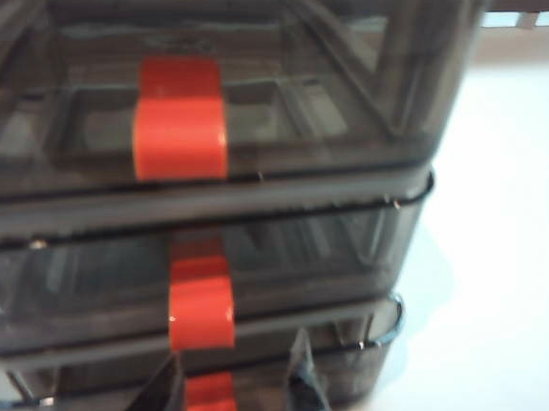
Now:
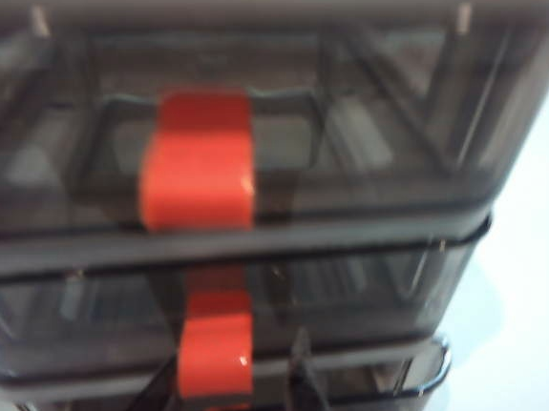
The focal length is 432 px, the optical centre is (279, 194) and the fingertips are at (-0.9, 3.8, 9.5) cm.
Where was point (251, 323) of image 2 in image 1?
[230, 284]
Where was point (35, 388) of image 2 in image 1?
[26, 357]
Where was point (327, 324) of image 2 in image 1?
[295, 288]
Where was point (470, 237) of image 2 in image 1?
[418, 197]
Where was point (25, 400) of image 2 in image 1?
[15, 370]
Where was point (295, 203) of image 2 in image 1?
[261, 165]
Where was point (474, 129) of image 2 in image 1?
[411, 100]
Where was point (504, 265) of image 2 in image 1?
[450, 233]
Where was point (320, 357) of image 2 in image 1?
[289, 317]
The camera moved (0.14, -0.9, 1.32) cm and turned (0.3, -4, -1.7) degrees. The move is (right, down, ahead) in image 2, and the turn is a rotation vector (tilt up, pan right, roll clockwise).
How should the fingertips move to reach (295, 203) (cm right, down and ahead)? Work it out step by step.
Same point in image 1: (261, 165)
Lens distortion: small
Without the rotation = (261, 165) rotated by (-0.3, 4, 1.7) degrees = (292, 167)
Parallax in y = 167 − 203 = -36 px
Pixels from centre = 167 − 194 = -27 px
Depth = (focal length × move down − pixels from centre × move ahead) / parallax = (432 × (-0.9) − (-27) × 1.32) / (-36) = (-388.8 − (-35.64)) / (-36) = -353.16 / (-36) = 9.8 cm
Right of the camera = (x − centre x) × depth / focal length = (295 − 279) × 9.8 / 432 = 0.4 cm
Down from the camera = (y − centre y) × depth / focal length = (203 − 194) × 9.8 / 432 = 0.2 cm
From the fingertips = (right, down, depth) − fingertips = (0.4, 0.2, 9.8) − (-0.9, 3.8, 9.5) = (1.3, -3.6, 0.3) cm
Is that point where the fingertips would close? no
